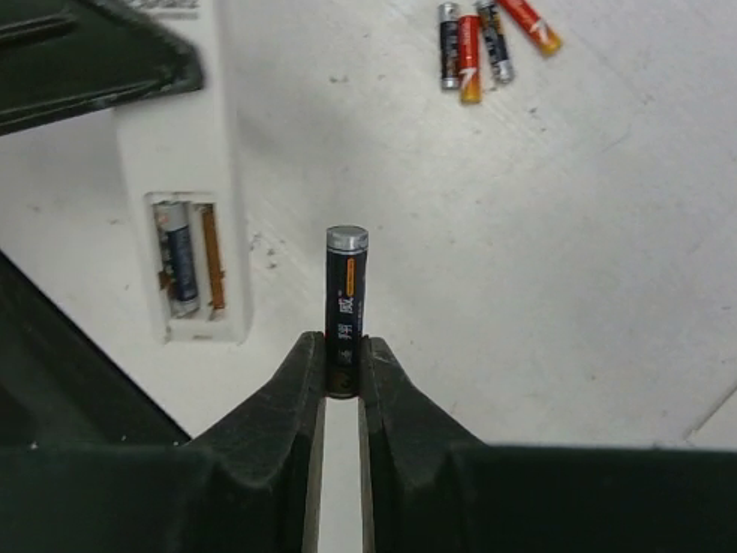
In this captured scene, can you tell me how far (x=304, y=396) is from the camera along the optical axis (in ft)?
0.32

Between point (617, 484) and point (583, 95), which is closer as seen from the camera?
point (617, 484)

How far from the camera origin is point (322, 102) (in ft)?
1.05

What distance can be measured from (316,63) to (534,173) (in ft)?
0.43

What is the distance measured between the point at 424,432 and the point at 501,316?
9.79 inches

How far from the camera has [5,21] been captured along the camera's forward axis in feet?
0.50

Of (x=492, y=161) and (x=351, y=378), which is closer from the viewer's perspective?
(x=351, y=378)

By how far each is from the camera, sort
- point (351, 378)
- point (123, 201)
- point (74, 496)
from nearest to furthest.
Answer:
point (74, 496), point (351, 378), point (123, 201)

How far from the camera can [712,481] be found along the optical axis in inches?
1.31

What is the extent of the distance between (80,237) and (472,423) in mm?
256

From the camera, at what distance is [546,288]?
319 millimetres

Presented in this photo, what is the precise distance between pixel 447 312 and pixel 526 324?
0.142ft

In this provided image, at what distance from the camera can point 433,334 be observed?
33.0 cm

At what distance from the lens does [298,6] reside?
31.4 centimetres

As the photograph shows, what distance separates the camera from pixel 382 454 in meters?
0.08

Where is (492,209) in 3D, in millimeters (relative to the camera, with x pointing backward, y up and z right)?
(-317, 36, 66)

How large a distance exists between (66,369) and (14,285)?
0.202ft

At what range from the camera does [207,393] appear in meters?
0.35

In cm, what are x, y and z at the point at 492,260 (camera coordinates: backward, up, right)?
(-32.0, 0.9, 6.7)

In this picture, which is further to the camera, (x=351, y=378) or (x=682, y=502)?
(x=351, y=378)

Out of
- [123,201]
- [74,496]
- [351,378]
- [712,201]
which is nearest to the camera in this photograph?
[74,496]

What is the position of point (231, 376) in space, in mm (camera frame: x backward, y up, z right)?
(-349, -60, -81)

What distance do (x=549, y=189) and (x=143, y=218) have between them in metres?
0.21
